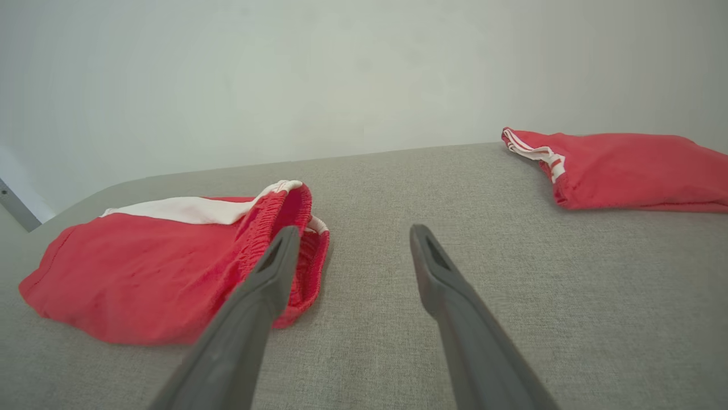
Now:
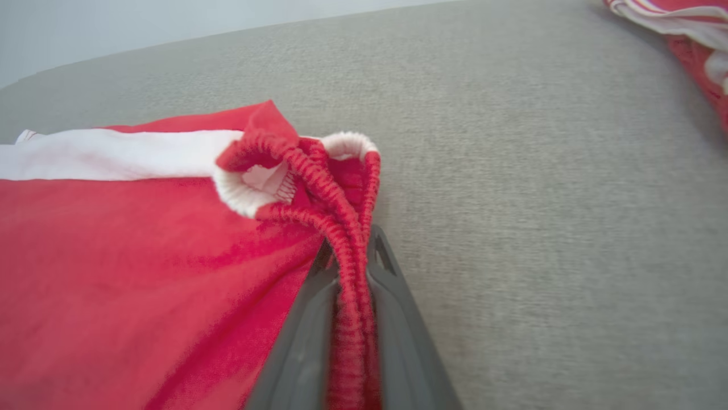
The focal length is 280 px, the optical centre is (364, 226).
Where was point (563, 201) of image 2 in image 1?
[472, 233]
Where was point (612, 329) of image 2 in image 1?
[492, 281]
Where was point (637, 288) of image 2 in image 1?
[506, 265]
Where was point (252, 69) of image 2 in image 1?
[308, 180]
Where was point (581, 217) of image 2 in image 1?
[480, 239]
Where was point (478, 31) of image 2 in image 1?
[436, 163]
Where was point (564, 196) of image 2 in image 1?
[473, 231]
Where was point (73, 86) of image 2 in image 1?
[186, 185]
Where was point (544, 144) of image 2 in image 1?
[465, 210]
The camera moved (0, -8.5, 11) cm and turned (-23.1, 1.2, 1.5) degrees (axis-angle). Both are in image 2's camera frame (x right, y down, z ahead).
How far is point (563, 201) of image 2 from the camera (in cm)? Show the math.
Same point in image 1: (472, 233)
Lens distortion: small
Without the rotation = (472, 233) rotated by (23.1, -1.2, -1.5) degrees = (472, 112)
Parallax in x = 472 - 563 = -91 px
Pixels from centre = 472 - 364 = 108 px
Depth = (focal length * move right - pixels from centre * move ahead) / parallax = (280 * 0 - 108 * 11) / (-91) = (0 - 1188) / (-91) = -1188 / (-91) = 13.1 cm
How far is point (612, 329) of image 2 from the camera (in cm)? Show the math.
Same point in image 1: (492, 281)
Lens distortion: too large to triangulate
Depth ~ 10.0 cm
